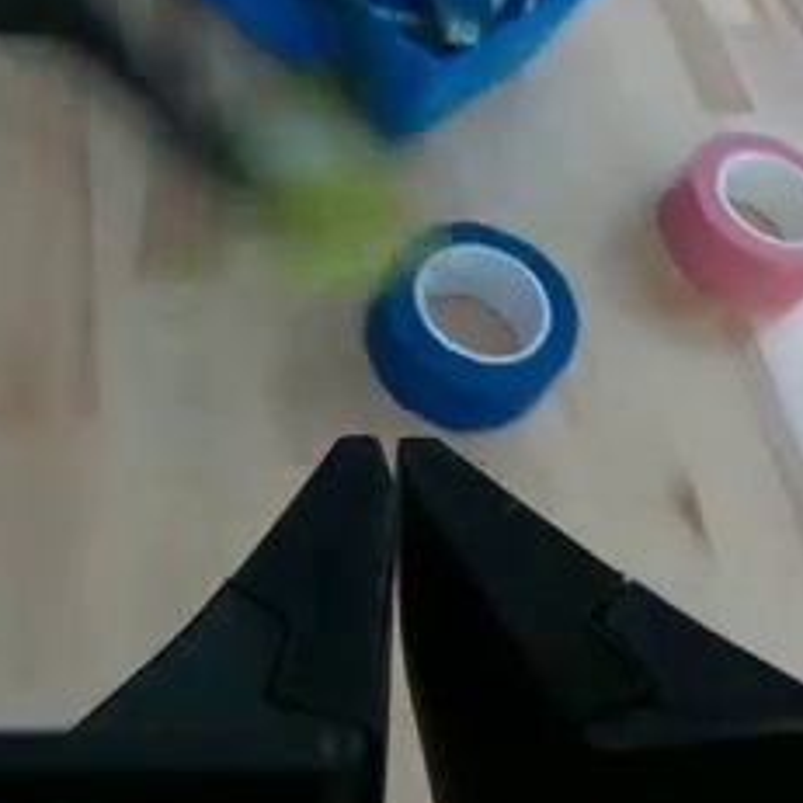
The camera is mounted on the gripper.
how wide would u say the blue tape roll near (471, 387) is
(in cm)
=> 5.3 centimetres
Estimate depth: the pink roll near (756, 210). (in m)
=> 0.408 metres
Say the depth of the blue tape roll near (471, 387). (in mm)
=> 325 millimetres
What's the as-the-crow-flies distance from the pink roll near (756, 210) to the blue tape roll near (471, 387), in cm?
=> 15.4 centimetres
